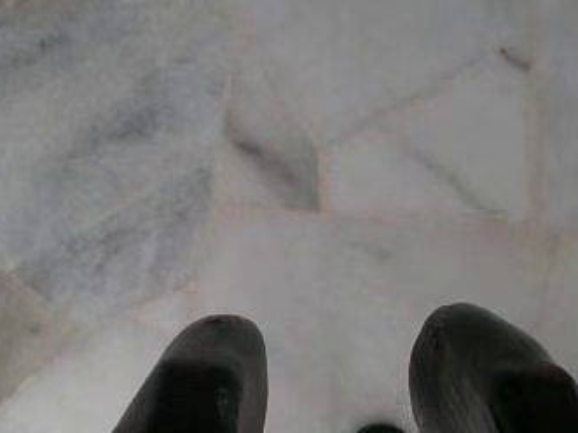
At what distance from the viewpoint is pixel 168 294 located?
691mm

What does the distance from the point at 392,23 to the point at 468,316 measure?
64.4cm

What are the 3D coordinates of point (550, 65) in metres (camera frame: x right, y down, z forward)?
(0.249, -0.142, 0.695)

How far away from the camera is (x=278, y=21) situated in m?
0.71

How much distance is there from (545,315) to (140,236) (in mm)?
394

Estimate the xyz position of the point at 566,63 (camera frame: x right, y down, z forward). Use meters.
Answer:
(0.264, -0.144, 0.695)

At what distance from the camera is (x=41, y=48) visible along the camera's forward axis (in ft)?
2.40

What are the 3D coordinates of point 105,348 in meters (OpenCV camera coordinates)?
(-0.179, 0.129, 0.690)

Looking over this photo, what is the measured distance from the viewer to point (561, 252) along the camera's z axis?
26.47 inches

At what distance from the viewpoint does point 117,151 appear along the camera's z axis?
71.1cm

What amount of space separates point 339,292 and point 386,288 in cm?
4.5

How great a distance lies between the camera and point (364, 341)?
0.67 meters

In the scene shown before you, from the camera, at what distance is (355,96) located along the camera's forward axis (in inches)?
27.59

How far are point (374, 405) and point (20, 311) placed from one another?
0.36 m

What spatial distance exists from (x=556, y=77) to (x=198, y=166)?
1.153 feet

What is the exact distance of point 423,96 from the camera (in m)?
0.70

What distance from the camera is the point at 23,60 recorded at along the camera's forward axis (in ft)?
2.40

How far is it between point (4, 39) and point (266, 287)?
0.36m
